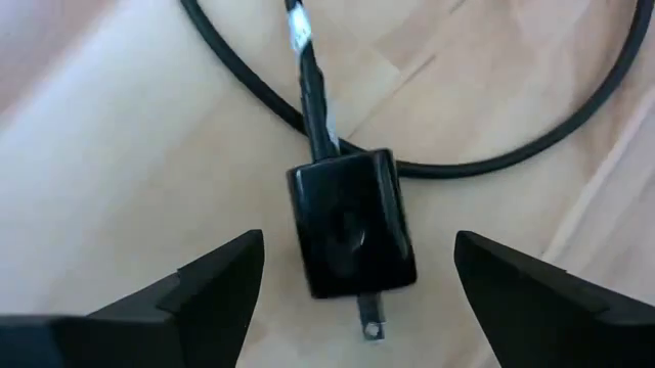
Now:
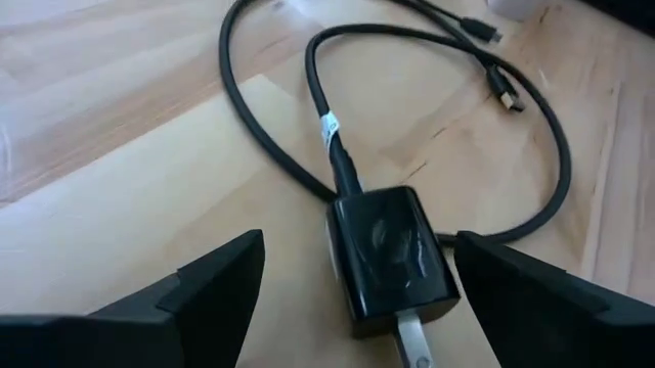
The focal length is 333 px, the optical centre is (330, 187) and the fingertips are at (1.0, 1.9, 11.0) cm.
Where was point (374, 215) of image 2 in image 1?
[333, 192]
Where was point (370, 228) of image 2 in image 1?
[330, 208]
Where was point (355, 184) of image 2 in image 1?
[323, 134]
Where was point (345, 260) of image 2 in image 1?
[304, 242]
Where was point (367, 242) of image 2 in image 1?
[325, 226]
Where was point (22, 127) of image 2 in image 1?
out of view
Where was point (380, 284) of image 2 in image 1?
[333, 272]
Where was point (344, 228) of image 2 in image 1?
[303, 206]
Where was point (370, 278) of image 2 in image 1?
[326, 262]
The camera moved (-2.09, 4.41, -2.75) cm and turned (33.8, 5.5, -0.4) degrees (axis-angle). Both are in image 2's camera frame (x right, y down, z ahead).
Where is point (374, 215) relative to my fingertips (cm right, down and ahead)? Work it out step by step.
Same point in image 1: (333, 192)
Lens distortion: small
With the camera's turn undone = (333, 192) rotated by (-33.8, -5.5, 0.4) degrees = (296, 418)
Disparity in y = 418 - 215 = 203 px
Pixels from centre = 418 - 187 = 231 px
Depth = (focal length · move down - pixels from centre · move ahead) / disparity = (333 · 4.41 - 231 · (-2.75)) / 203 = (1468.53 - (-635.25)) / 203 = 2103.78 / 203 = 10.4 cm
Right of the camera = (x - centre x) · depth / focal length = (374 - 330) · 10.4 / 333 = 1.4 cm
Down from the camera = (y - centre y) · depth / focal length = (215 - 187) · 10.4 / 333 = 0.9 cm
From the fingertips = (right, down, depth) - fingertips = (1.4, 0.9, 10.4) - (1.0, 1.9, 11.0) = (0.4, -1.0, -0.6) cm
Would the fingertips close on that exact spot? maybe
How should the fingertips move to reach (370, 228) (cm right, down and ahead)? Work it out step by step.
Same point in image 1: (330, 208)
Lens distortion: small
With the camera's turn undone = (330, 208) rotated by (-33.8, -5.5, 0.4) degrees = (292, 443)
Disparity in y = 443 - 228 = 215 px
Pixels from centre = 443 - 187 = 256 px
Depth = (focal length · move down - pixels from centre · move ahead) / disparity = (333 · 4.41 - 256 · (-2.75)) / 215 = (1468.53 - (-704)) / 215 = 2172.53 / 215 = 10.1 cm
Right of the camera = (x - centre x) · depth / focal length = (370 - 330) · 10.1 / 333 = 1.2 cm
Down from the camera = (y - centre y) · depth / focal length = (228 - 187) · 10.1 / 333 = 1.2 cm
From the fingertips = (right, down, depth) - fingertips = (1.2, 1.2, 10.1) - (1.0, 1.9, 11.0) = (0.2, -0.7, -0.9) cm
Would the fingertips close on that exact spot? yes
